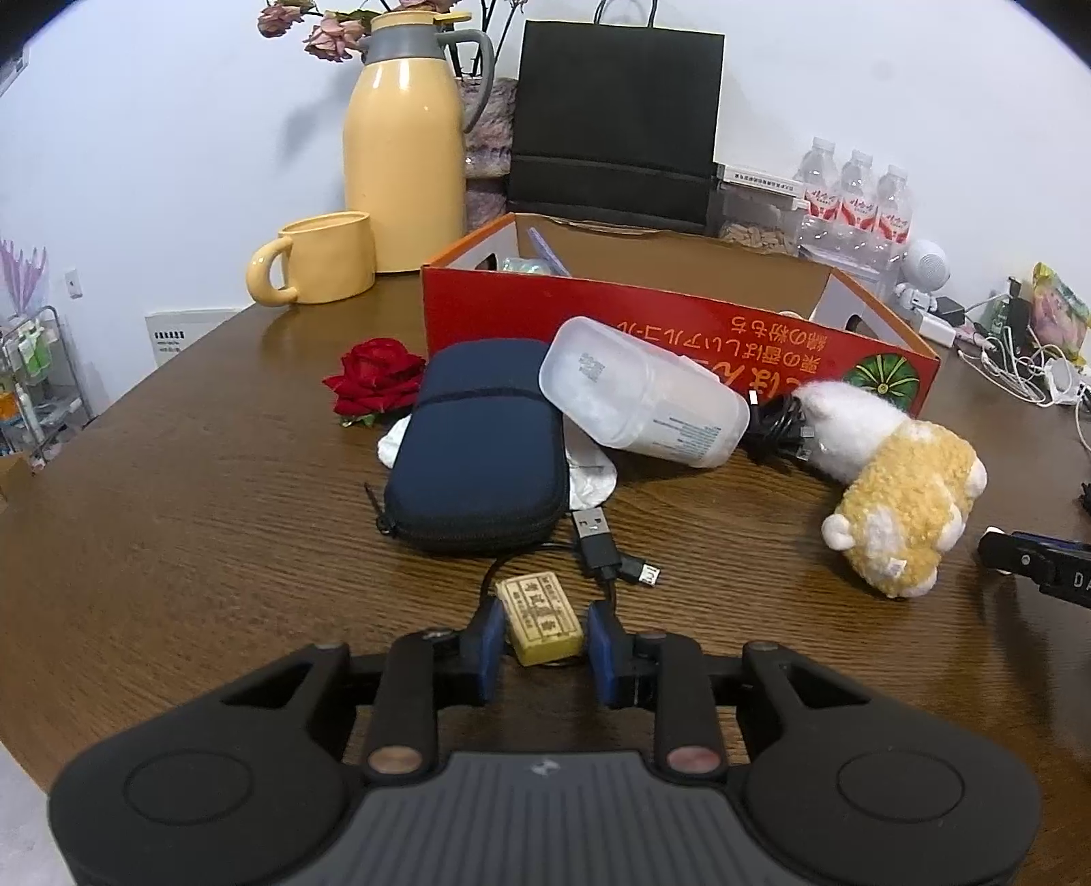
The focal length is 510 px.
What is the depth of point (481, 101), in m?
0.408
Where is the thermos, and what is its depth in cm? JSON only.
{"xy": [403, 150], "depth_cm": 41.7}
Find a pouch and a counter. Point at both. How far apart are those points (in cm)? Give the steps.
Pouch: at (478, 450), depth ≈ 19.9 cm
Counter: at (171, 518), depth ≈ 20.3 cm
Gap in the image plane ≈ 16.4 cm
Depth gap = 20.3 - 19.9 = 0.4 cm
Distance = sqrt(gap in the image plane^2 + depth gap^2) = sqrt(16.4^2 + 0.4^2) = 16.4 cm
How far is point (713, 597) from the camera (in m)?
0.189
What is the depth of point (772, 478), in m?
0.251
